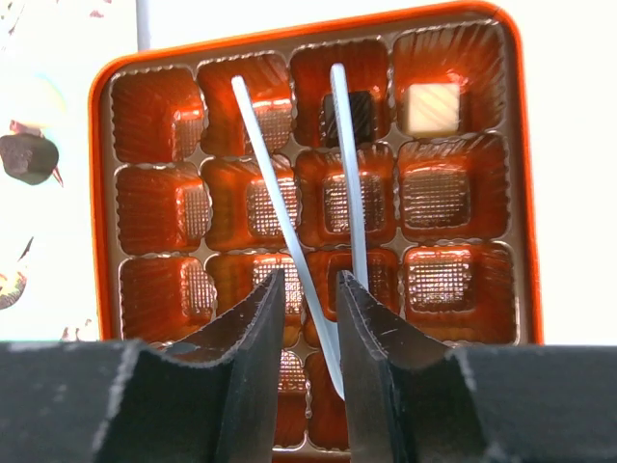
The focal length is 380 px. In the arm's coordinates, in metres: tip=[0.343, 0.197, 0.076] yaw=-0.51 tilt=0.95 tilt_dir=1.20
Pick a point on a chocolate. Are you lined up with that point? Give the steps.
Chocolate: pixel (29, 154)
Where the gripper would land if lowered straight down: (317, 274)
Gap right in the picture ≈ -0.173 m
Gap up in the picture ≈ 0.068 m
Picture right, in the arm's axes = (cos(yaw), sin(yaw)) = (cos(-0.51), sin(-0.51)) = (0.873, -0.488)
Picture up, in the arm's axes = (-sin(yaw), cos(yaw)) = (0.488, 0.873)
Move = gap right × picture right + gap up × picture up = -0.173 × (0.873, -0.488) + 0.068 × (0.488, 0.873) = (-0.118, 0.144) m
Target = tip + move = (0.343, 0.197) + (-0.118, 0.144) = (0.225, 0.341) m
Length of the move = √((-0.118)² + 0.144²) = 0.186 m
Lined up (within 0.02 m)? 0.186 ≥ 0.02, so no
